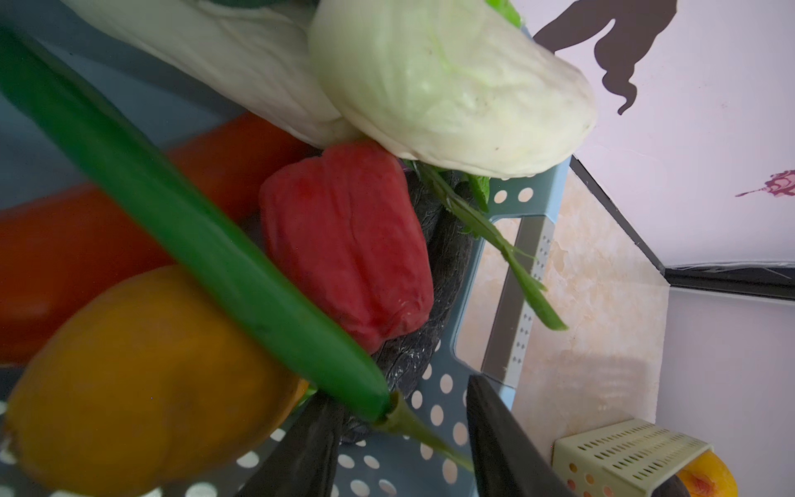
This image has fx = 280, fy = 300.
1. which is closer to the gripper's fingertips, the white radish or the pale napa cabbage? give the object's name.
the pale napa cabbage
2. Measured from the gripper's fingertips, which is farther: the red bell pepper near column 344, row 245 or the long green pepper near column 193, row 224?
the long green pepper
3. Centring the orange-yellow pepper near column 142, row 387 horizontally in the frame: does it need to travel right or left?
right
4. Which side is the blue basket near column 434, row 415 on compared to the long green pepper near column 193, row 224 in the image, right or left?
right
5. Within the camera frame, is the blue basket near column 434, row 415 situated up or down from the pale napa cabbage?
down
6. Does sliding the blue basket near column 434, row 415 across to the long green pepper near column 193, row 224 bring it closer to the camera or take it farther from the camera?
closer
7. Moving the blue basket near column 434, row 415 so it sits at the orange-yellow pepper near column 142, row 387: farther from the camera, or closer to the camera?
closer
